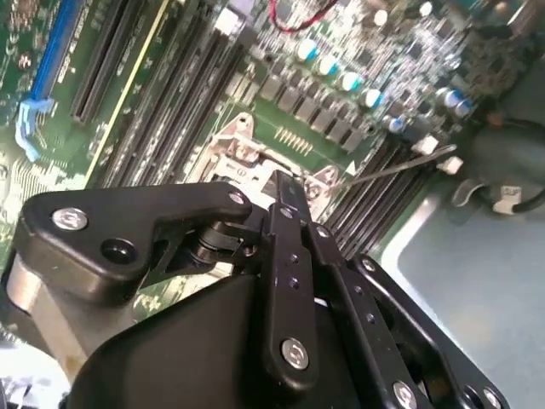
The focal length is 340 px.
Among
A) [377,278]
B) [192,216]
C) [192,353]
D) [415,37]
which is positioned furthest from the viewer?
[415,37]

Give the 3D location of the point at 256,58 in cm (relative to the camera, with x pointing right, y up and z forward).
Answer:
(-0.7, 6.9, 15.9)

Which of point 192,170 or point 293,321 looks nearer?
point 293,321

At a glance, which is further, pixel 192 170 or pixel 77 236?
pixel 192 170

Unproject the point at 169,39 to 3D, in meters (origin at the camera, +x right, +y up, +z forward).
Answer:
(-0.045, 0.073, 0.148)

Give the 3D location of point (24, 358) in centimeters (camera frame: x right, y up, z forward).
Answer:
(-17.1, -10.7, 23.1)

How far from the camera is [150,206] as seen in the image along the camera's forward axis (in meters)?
0.084

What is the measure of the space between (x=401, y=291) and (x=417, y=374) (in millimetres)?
28

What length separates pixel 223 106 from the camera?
16.6 cm

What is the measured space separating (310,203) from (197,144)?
0.068m

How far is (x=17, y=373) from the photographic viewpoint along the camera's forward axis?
0.234 m

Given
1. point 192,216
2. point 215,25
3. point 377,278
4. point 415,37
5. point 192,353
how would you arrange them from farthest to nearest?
point 415,37 → point 215,25 → point 377,278 → point 192,216 → point 192,353

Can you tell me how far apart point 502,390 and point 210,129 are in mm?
169

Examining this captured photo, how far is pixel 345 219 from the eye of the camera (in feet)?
0.664

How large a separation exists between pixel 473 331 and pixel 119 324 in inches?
5.97

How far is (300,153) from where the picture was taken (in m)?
0.182

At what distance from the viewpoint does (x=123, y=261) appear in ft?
0.223

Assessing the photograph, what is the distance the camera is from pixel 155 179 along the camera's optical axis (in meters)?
0.175

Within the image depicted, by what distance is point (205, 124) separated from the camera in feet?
0.553

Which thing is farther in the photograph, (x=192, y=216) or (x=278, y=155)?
(x=278, y=155)

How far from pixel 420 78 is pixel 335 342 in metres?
0.150

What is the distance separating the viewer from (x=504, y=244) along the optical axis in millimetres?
156

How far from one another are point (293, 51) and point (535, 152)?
124 millimetres
